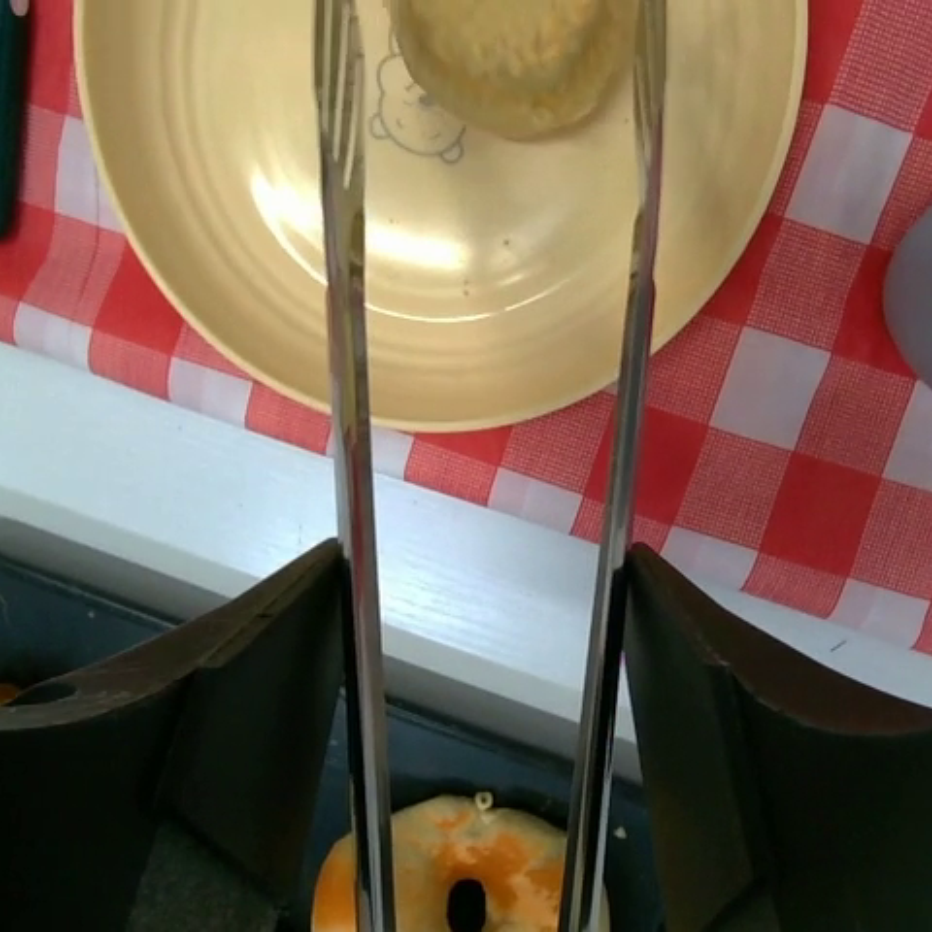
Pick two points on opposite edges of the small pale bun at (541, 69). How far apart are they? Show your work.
Actual size: about 5.9 cm
Edges: (408, 69), (624, 69)
Apparent size = 624 - 408 = 216 px
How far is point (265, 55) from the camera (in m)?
0.228
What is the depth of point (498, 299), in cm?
23.5
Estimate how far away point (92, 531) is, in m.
0.285
